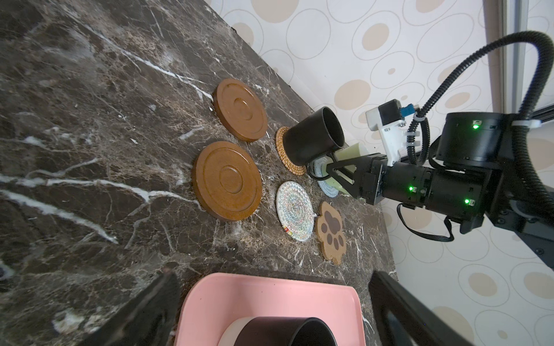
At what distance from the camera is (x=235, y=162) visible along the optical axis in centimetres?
29.1

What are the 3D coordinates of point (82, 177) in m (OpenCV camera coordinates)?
(-0.170, 0.004, 0.172)

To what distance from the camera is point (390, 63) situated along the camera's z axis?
51.0 centimetres

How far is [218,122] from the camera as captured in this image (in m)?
0.304

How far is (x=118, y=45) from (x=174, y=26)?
10.3 centimetres

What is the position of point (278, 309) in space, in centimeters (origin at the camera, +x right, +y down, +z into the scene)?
(0.5, 18.0, 27.3)

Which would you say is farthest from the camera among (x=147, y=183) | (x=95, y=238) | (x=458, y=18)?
(x=458, y=18)

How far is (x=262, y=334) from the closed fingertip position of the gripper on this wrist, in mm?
120

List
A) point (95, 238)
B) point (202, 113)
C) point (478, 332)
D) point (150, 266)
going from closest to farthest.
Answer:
point (95, 238) < point (150, 266) < point (202, 113) < point (478, 332)

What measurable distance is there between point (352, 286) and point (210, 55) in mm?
528

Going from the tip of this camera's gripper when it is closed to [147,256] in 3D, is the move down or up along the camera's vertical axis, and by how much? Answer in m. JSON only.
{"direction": "down", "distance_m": 0.025}

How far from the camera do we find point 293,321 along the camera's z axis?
17.6 cm

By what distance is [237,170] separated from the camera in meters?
0.290

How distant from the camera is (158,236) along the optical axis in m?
0.200

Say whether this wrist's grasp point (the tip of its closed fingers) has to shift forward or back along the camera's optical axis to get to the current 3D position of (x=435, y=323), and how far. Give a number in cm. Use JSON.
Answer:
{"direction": "back", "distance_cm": 3.2}

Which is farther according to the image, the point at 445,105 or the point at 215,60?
the point at 445,105

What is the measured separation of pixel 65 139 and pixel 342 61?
55.5cm

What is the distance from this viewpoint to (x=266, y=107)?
0.412 m

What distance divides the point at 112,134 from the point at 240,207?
161 mm

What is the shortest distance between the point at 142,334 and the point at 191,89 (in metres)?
0.285

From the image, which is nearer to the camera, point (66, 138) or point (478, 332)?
point (66, 138)

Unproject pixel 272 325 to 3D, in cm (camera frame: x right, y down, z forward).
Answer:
(-0.2, 13.3, 18.1)

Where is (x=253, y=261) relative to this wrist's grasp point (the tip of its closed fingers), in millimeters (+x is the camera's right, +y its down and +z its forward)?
(-28, 65, 178)

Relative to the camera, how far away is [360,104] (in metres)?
0.620

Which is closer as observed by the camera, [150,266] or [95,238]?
[95,238]

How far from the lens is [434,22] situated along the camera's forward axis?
0.430 metres

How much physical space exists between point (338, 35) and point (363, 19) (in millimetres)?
58
